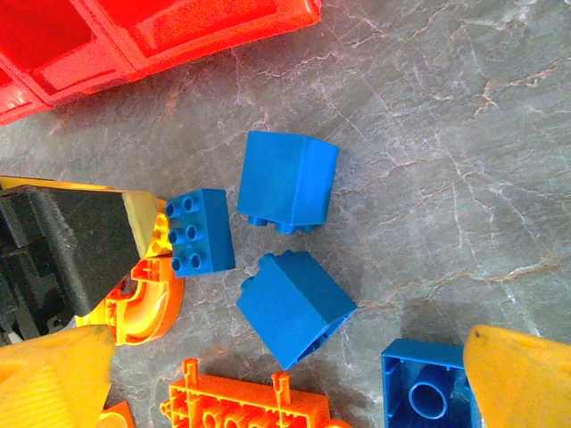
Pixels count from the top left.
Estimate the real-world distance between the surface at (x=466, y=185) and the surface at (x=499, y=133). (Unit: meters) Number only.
0.023

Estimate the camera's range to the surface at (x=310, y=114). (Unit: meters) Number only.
0.179

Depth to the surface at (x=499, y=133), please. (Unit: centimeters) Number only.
13.3

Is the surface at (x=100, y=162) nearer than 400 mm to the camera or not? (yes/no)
yes

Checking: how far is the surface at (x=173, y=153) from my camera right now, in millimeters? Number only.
238

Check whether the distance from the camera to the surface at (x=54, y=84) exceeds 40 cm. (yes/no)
no

